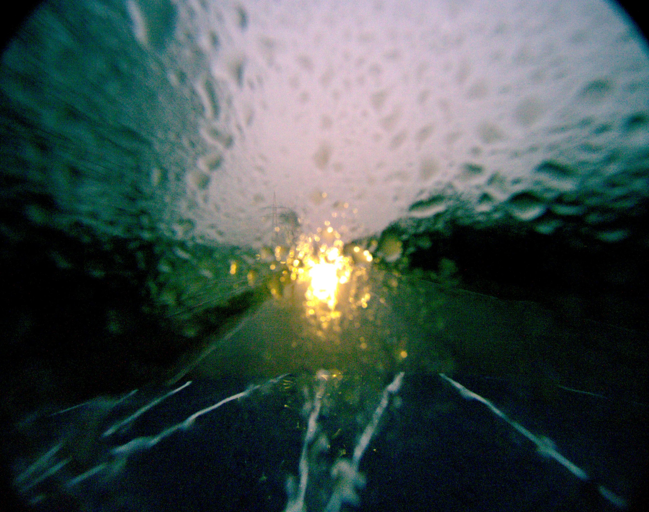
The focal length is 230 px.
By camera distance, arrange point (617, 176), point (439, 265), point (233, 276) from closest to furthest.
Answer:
point (617, 176) → point (439, 265) → point (233, 276)

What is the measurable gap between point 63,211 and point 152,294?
2.63 m

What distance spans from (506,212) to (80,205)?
716 inches

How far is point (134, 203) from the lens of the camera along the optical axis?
6609 millimetres

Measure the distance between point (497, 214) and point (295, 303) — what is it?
13225 millimetres

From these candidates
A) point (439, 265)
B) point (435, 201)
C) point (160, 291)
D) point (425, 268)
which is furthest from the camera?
point (435, 201)

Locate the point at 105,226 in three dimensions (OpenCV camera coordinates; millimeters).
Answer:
(-5714, -844, 5920)

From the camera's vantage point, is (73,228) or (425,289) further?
(425,289)

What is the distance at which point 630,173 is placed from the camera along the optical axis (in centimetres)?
781

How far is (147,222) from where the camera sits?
632cm

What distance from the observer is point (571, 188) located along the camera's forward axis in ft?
31.1

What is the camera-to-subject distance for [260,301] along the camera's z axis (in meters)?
9.36

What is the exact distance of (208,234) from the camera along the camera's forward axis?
10732mm

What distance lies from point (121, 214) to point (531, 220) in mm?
16207

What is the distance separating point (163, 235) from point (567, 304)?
12.9 m

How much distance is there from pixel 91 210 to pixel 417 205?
37283 millimetres

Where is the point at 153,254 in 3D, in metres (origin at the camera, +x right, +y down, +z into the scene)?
(-4.65, -0.12, 6.17)

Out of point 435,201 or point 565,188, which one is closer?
point 565,188

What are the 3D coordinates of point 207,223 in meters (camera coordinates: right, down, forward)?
(-5.00, -1.45, 9.60)

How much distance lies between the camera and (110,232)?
19.3ft

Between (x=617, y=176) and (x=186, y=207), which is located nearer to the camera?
(x=186, y=207)

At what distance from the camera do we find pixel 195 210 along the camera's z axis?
8046mm

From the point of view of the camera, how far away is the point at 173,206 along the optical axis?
7193 millimetres
